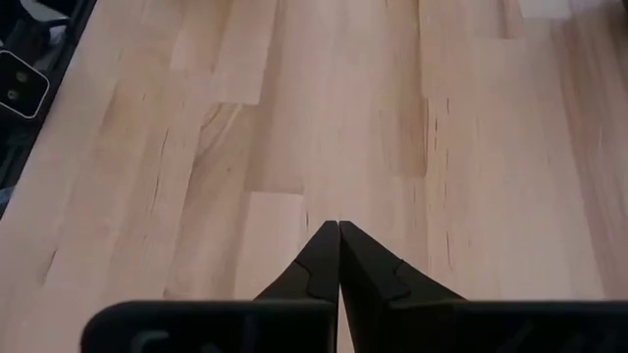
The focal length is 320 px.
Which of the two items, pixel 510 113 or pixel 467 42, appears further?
pixel 467 42

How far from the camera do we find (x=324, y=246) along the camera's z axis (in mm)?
84

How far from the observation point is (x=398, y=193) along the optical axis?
0.24 metres

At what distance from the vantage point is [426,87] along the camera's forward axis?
27.3 centimetres

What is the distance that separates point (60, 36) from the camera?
1.038 feet

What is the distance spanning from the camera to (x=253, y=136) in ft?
0.87

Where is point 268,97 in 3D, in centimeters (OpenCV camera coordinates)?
(-3.8, -7.1, 27.9)

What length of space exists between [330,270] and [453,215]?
19.1cm

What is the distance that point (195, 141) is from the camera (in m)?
0.27

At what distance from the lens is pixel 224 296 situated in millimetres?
223

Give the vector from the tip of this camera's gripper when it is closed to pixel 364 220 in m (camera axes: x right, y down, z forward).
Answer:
(0.029, 0.012, 0.127)

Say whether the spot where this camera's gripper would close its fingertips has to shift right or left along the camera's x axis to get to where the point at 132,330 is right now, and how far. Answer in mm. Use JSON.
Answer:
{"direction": "left", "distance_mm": 31}

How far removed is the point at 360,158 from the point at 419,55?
0.12 metres

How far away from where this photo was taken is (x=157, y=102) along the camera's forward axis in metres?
0.28

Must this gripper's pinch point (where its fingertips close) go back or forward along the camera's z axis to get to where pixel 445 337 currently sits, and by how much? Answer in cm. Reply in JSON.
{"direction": "back", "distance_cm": 6.9}

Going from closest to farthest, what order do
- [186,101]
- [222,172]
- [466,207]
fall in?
1. [466,207]
2. [222,172]
3. [186,101]

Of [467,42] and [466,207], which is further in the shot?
[467,42]

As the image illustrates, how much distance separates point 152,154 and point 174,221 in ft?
0.21

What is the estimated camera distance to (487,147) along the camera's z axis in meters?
0.25

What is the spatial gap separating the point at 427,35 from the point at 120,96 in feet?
0.94

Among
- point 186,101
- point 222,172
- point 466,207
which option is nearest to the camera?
point 466,207

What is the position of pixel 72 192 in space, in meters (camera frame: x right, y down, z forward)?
(-0.196, 0.011, 0.259)

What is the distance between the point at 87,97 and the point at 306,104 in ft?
0.67

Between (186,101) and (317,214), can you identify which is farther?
(186,101)

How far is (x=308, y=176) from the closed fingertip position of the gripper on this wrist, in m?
0.14

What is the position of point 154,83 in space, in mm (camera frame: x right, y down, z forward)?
(-145, -88, 293)

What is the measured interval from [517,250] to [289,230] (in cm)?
16.1
